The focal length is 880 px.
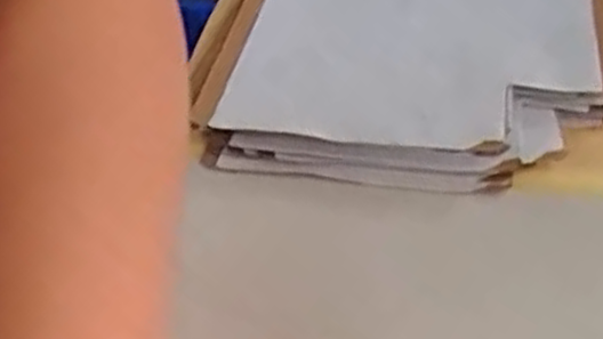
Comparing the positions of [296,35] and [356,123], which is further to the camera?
[296,35]

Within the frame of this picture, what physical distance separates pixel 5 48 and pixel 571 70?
26.3cm

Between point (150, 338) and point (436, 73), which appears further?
point (436, 73)

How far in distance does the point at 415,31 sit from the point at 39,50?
0.731ft

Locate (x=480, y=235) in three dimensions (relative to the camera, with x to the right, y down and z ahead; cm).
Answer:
(7.8, 2.9, 38.2)

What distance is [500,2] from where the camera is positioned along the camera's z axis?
18.54 inches

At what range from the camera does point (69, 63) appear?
0.890 ft

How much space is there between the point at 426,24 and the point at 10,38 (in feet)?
0.776

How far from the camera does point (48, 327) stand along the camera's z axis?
0.239m

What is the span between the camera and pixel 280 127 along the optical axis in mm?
395

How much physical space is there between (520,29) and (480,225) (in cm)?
12.0

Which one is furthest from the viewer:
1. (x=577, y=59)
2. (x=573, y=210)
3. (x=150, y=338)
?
(x=577, y=59)

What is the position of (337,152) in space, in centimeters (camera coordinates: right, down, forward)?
(1.6, -0.8, 39.1)

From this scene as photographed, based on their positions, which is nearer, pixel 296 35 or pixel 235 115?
pixel 235 115

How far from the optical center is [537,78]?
1.356 ft

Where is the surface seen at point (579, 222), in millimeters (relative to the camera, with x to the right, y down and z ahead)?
(121, 23, 378)

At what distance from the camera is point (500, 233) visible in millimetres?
381

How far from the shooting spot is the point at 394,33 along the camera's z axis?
17.43 inches

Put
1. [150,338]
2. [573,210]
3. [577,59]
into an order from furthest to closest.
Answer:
[577,59]
[573,210]
[150,338]

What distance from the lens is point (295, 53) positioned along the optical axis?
432 millimetres

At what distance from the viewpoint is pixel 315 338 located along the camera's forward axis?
1.100 ft

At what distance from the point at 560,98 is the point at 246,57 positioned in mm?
154

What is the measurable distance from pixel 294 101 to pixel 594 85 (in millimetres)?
144
